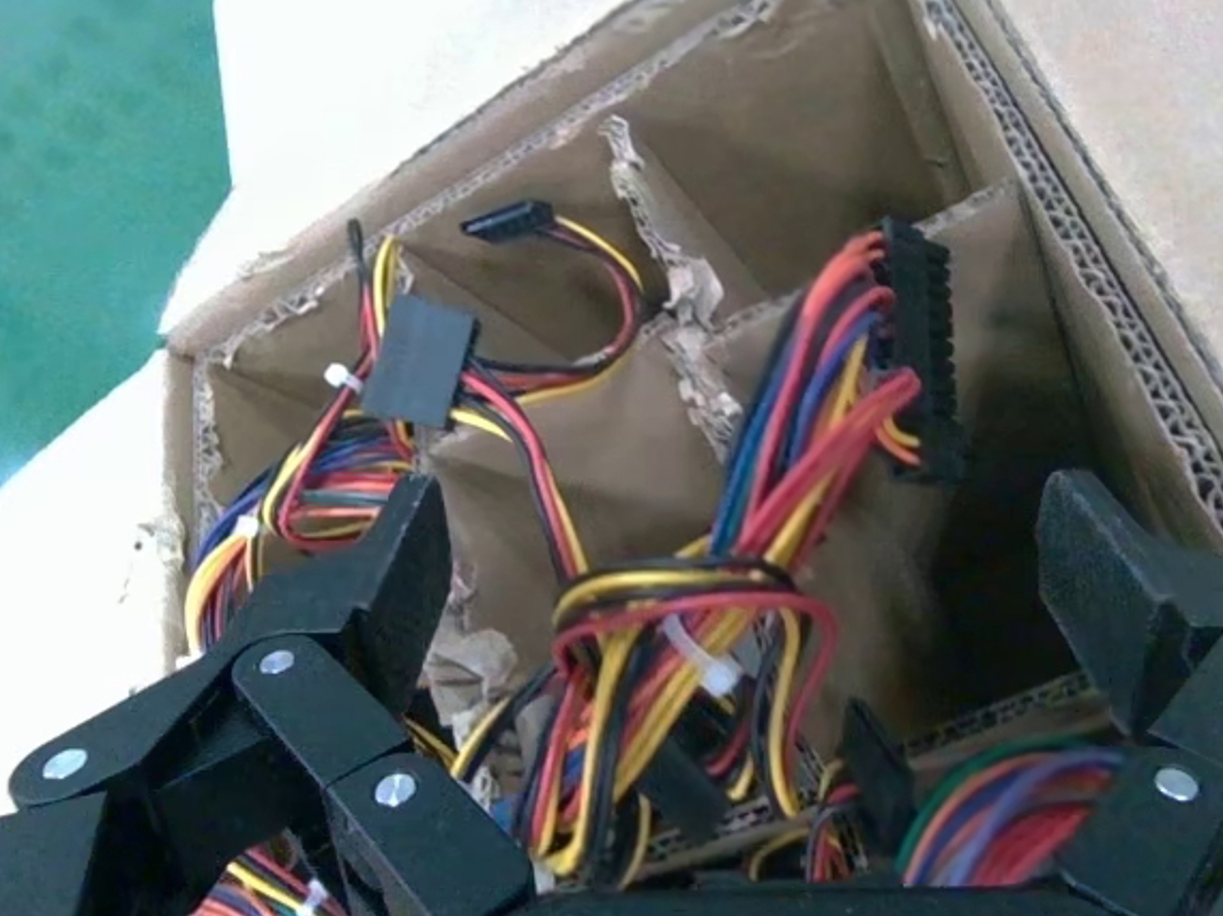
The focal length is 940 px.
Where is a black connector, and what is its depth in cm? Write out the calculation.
Pixel: (524, 217)
Edges: (472, 235), (552, 208)
Apparent size = sqrt((552 - 472)^2 + (235 - 208)^2) = 84 px
Actual size ≈ 2.4 cm
Distance from the camera = focal length * actual size / apparent size = 940 * 2.4 / 84 = 26.9 cm
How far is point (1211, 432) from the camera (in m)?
0.157
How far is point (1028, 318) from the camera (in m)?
0.230
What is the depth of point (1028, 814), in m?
0.143
